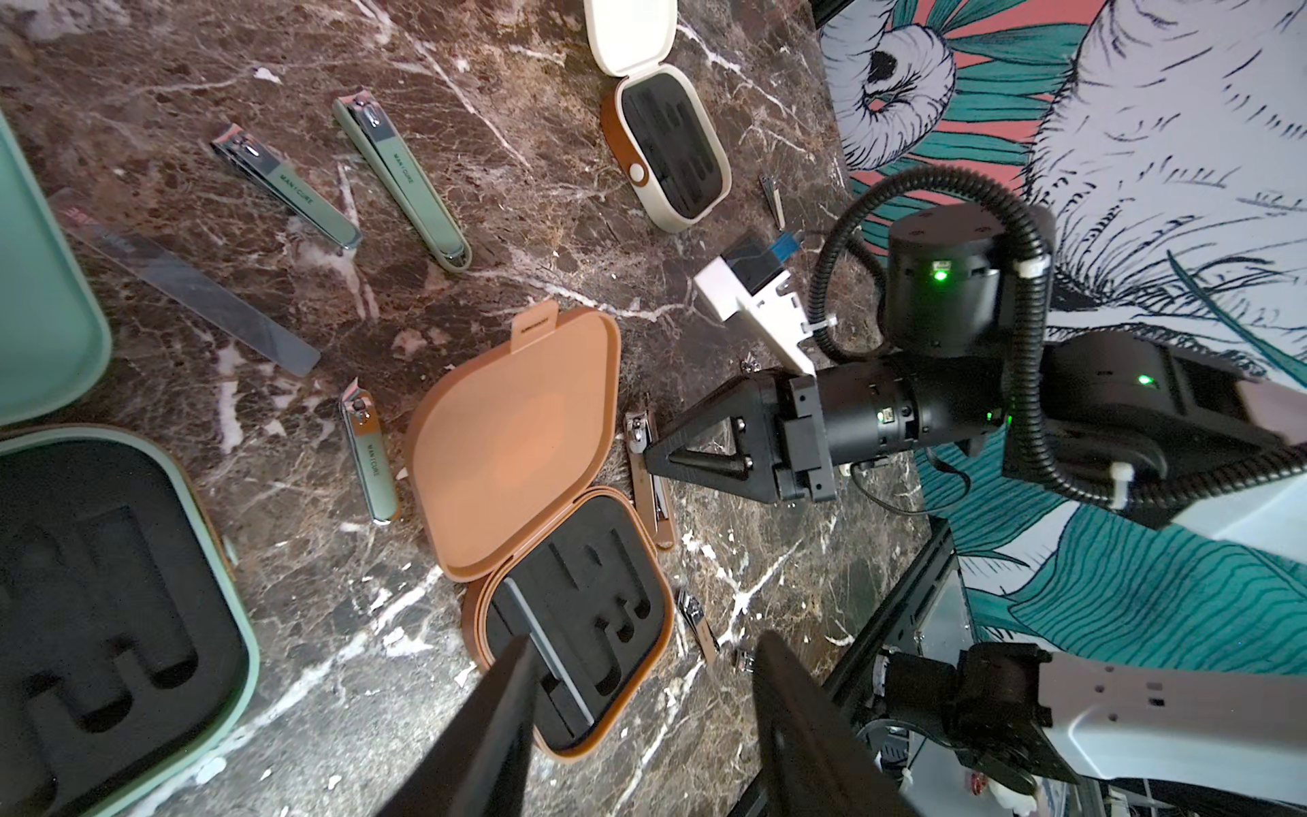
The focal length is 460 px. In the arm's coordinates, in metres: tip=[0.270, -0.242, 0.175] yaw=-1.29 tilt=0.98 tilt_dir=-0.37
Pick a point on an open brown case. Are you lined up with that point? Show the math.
Open brown case: at (516, 453)
Where the gripper would land, going straight down: (409, 583)
Gap right in the picture: about 0.023 m
Gap up in the picture: about 0.053 m
Picture right, in the arm's axes = (cos(yaw), sin(yaw)) = (cos(-1.29), sin(-1.29)) = (0.277, -0.961)
Picture up, in the arm's axes = (-sin(yaw), cos(yaw)) = (0.961, 0.277)
Move = gap right * picture right + gap up * picture up = 0.023 * (0.277, -0.961) + 0.053 * (0.961, 0.277) = (0.057, -0.007) m
Target = tip + move = (0.270, -0.242) + (0.057, -0.007) = (0.327, -0.249) m
Length of the move = sqrt(0.057^2 + (-0.007)^2) = 0.057 m
Lined up (within 0.02 m)? 0.057 >= 0.02, so no
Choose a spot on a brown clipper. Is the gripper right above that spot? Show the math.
Brown clipper: at (650, 489)
Where the gripper would land, going straight down: (409, 583)
Gap right in the picture: about 0.141 m
Gap up in the picture: about 0.045 m
Picture right, in the arm's axes = (cos(yaw), sin(yaw)) = (cos(-1.29), sin(-1.29)) = (0.277, -0.961)
Picture up, in the arm's axes = (-sin(yaw), cos(yaw)) = (0.961, 0.277)
Move = gap right * picture right + gap up * picture up = 0.141 * (0.277, -0.961) + 0.045 * (0.961, 0.277) = (0.082, -0.123) m
Target = tip + move = (0.270, -0.242) + (0.082, -0.123) = (0.352, -0.365) m
Length of the move = sqrt(0.082^2 + (-0.123)^2) = 0.148 m
Lined up (within 0.02 m)? 0.148 >= 0.02, so no
